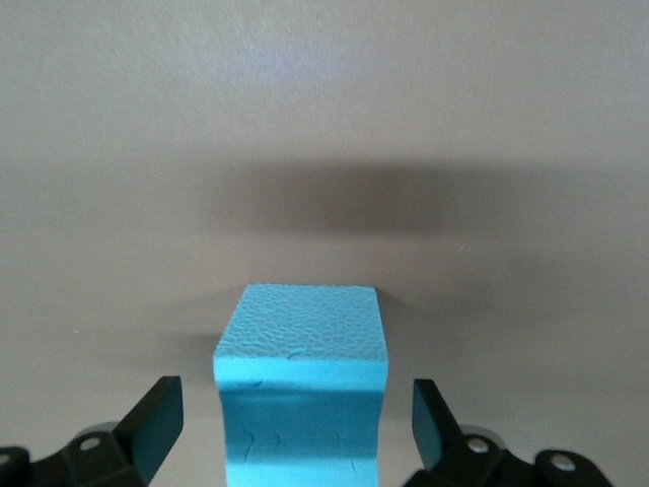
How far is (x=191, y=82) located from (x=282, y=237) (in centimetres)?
7.6

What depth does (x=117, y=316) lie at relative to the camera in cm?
19.7

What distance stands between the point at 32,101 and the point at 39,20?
32 mm

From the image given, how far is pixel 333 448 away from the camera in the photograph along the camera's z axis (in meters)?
0.145

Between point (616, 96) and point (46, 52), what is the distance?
0.235 m

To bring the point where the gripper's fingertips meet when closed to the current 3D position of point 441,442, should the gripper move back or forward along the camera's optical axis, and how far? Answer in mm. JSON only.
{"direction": "back", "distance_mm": 51}

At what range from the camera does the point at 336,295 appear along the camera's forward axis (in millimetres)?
182

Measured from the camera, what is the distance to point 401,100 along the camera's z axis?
6.40 inches

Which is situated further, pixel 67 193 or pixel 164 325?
pixel 164 325

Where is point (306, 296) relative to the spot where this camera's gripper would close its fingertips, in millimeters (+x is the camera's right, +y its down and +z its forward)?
(1, -36, 17)

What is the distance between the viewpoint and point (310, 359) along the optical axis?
0.444 feet

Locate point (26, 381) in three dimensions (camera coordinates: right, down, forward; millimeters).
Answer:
(-163, 74, 211)

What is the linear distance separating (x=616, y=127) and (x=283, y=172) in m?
0.143

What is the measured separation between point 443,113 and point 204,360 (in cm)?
16.6

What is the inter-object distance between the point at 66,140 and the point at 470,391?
22.9 centimetres

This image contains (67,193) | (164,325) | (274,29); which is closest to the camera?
(274,29)

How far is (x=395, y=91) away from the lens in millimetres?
162

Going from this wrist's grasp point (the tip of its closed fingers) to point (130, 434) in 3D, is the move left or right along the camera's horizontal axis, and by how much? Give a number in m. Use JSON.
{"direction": "left", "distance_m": 0.046}

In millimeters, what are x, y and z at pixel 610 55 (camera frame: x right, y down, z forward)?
(114, -76, 156)

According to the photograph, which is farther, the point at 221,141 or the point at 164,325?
the point at 164,325

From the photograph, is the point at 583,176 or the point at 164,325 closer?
the point at 583,176

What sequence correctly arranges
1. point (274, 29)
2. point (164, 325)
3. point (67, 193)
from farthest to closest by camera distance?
point (164, 325) → point (67, 193) → point (274, 29)

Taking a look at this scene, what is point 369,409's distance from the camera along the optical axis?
0.139 meters

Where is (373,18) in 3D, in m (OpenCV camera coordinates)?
(0.018, -0.089, 0.153)

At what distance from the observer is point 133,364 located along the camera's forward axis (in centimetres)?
20.6

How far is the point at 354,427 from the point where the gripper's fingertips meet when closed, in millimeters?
31

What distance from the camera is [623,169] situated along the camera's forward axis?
0.169 meters
